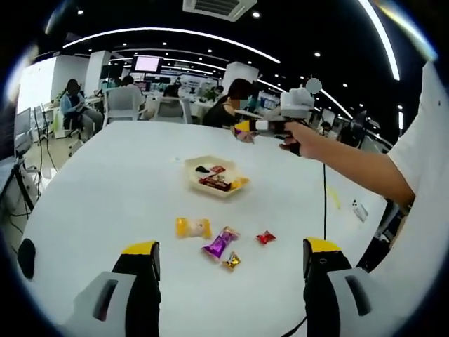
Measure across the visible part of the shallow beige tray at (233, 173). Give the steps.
Physical size ≈ 20.1 cm
Opposite edges: (185, 168), (245, 185)
Apparent size = sqrt((245 - 185)^2 + (185 - 168)^2) = 62 px
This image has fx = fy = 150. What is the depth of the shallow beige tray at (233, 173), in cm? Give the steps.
Distance = focal length * physical size / apparent size = 150 * 20.1 / 62 = 48.6 cm
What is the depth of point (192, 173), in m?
0.467
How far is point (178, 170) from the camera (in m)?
0.475
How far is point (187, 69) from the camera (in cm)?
490.9
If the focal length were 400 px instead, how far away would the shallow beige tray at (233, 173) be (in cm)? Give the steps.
Distance = focal length * physical size / apparent size = 400 * 20.1 / 62 = 129.7 cm
